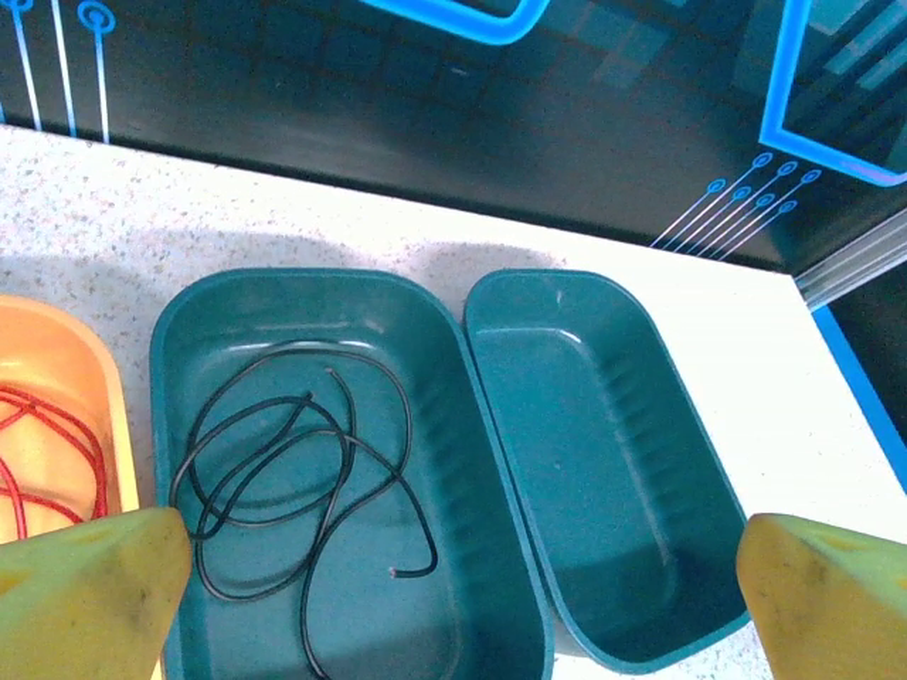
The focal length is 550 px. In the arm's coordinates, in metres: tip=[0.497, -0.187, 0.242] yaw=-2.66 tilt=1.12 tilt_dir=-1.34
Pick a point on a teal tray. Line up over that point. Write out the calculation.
Teal tray: pixel (474, 619)
Spot straight below the gripper: (252, 644)
Offset right in the picture ≈ 0.114 m
Offset up in the picture ≈ 0.017 m
Picture right, in the arm's axes = (cos(yaw), sin(yaw)) = (cos(-2.66), sin(-2.66)) = (-0.886, -0.463)
Picture up, in the arm's axes = (-sin(yaw), cos(yaw)) = (0.463, -0.886)
Move = offset right * picture right + offset up * picture up = 0.114 * (-0.886, -0.463) + 0.017 * (0.463, -0.886) = (-0.093, -0.068) m
Goal = tip + move = (0.497, -0.187) + (-0.093, -0.068) = (0.404, -0.255) m
Length of the move = sqrt((-0.093)^2 + (-0.068)^2) = 0.115 m
Lined up already (within 0.02 m)? 0.115 >= 0.02, so no
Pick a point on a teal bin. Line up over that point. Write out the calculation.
Teal bin: pixel (631, 510)
Spot straight below the gripper: (252, 644)
Offset right in the picture ≈ 0.244 m
Offset up in the picture ≈ 0.095 m
Picture right, in the arm's axes = (cos(yaw), sin(yaw)) = (cos(-2.66), sin(-2.66)) = (-0.886, -0.463)
Picture up, in the arm's axes = (-sin(yaw), cos(yaw)) = (0.463, -0.886)
Move = offset right * picture right + offset up * picture up = 0.244 * (-0.886, -0.463) + 0.095 * (0.463, -0.886) = (-0.172, -0.197) m
Goal = tip + move = (0.497, -0.187) + (-0.172, -0.197) = (0.325, -0.384) m
Length of the move = sqrt((-0.172)^2 + (-0.197)^2) = 0.262 m
Lined up already (within 0.02 m)? 0.262 >= 0.02, so no
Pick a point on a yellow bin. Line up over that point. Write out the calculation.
Yellow bin: pixel (54, 360)
Spot straight below the gripper: (252, 644)
Offset right in the picture ≈ -0.116 m
Offset up in the picture ≈ 0.108 m
Picture right, in the arm's axes = (cos(yaw), sin(yaw)) = (cos(-2.66), sin(-2.66)) = (-0.886, -0.463)
Picture up, in the arm's axes = (-sin(yaw), cos(yaw)) = (0.463, -0.886)
Move = offset right * picture right + offset up * picture up = -0.116 * (-0.886, -0.463) + 0.108 * (0.463, -0.886) = (0.153, -0.042) m
Goal = tip + move = (0.497, -0.187) + (0.153, -0.042) = (0.650, -0.229) m
Length of the move = sqrt(0.153^2 + (-0.042)^2) = 0.159 m
Lined up already (within 0.02 m)? 0.159 >= 0.02, so no
